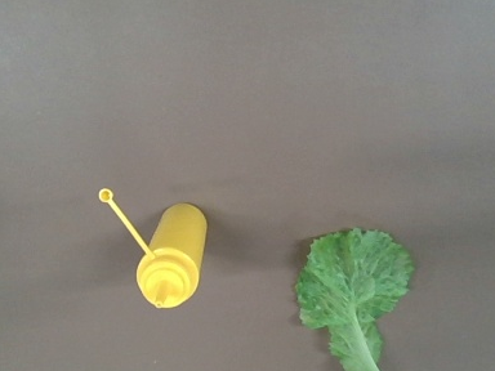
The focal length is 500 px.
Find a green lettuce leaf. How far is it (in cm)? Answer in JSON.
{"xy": [353, 277], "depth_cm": 49.1}
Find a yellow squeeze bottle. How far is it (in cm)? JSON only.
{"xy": [168, 276], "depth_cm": 36.2}
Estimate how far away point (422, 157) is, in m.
0.476
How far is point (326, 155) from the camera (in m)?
0.480
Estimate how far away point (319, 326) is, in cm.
51.6
